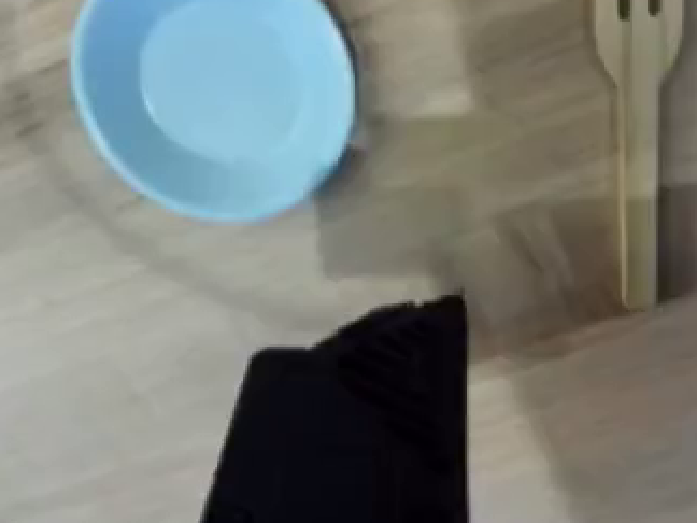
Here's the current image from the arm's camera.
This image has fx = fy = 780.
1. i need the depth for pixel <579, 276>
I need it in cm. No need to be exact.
25 centimeters.
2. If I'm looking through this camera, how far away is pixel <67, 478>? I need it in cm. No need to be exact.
31 centimeters.
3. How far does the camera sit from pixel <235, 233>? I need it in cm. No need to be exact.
26 centimeters.
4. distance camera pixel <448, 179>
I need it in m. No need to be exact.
0.24 meters.
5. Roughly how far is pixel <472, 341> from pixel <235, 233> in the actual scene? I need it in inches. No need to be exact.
3 inches.
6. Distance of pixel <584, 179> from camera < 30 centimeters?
Yes.
